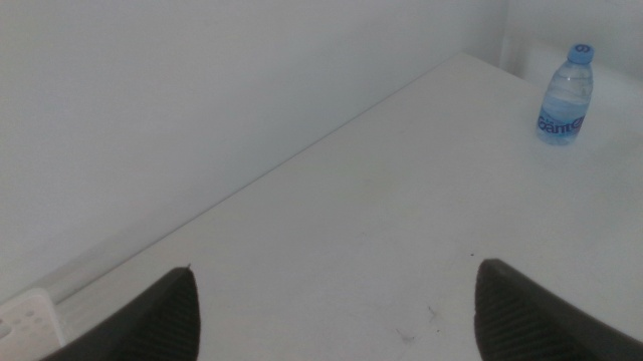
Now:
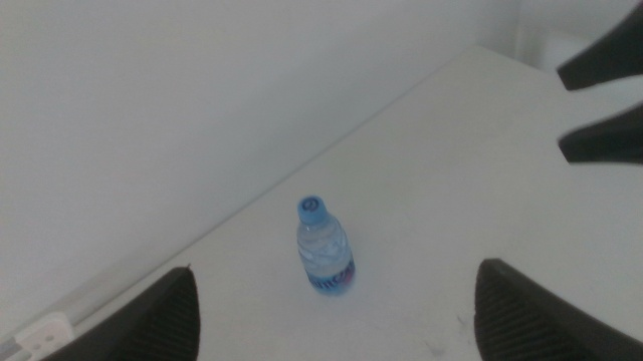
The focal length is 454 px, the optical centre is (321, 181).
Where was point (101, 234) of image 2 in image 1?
[89, 212]
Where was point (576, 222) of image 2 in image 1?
[545, 224]
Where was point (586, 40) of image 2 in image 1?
[567, 53]
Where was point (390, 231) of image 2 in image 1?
[370, 224]
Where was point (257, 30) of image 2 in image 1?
[252, 23]
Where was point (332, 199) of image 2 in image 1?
[316, 191]
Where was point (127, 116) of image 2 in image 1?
[121, 99]
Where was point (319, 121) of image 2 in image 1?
[308, 116]
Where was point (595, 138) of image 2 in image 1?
moved
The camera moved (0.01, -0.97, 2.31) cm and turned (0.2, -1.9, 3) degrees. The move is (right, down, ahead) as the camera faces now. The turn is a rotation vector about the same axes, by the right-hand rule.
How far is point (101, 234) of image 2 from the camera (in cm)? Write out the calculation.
Same point in image 1: (89, 212)
Lens distortion: small
Corrected for the turn = (89, 212) rotated by (-0.2, 1.9, -3) degrees = (110, 225)
Shift in x = 110 − 101 = 9 px, too small to triangulate
Depth ≈ 60.8 cm
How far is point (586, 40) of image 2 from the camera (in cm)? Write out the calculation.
Same point in image 1: (567, 53)
Lens distortion: small
Corrected for the turn = (567, 53) rotated by (-0.2, 1.9, -3) degrees = (579, 39)
Shift in x = 579 − 586 = -7 px, too small to triangulate
Depth ≈ 86.3 cm
